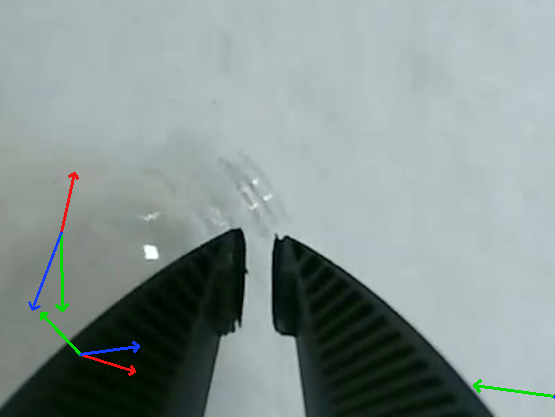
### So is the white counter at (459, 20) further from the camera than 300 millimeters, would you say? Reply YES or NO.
NO

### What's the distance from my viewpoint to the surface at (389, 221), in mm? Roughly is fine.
161

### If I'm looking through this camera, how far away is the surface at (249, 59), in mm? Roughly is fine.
166

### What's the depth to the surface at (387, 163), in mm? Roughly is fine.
163

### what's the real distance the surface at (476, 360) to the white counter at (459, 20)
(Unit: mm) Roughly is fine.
89

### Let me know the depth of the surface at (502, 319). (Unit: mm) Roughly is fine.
159

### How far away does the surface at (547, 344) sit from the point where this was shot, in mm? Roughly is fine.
158

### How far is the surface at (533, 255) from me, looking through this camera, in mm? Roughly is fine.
160

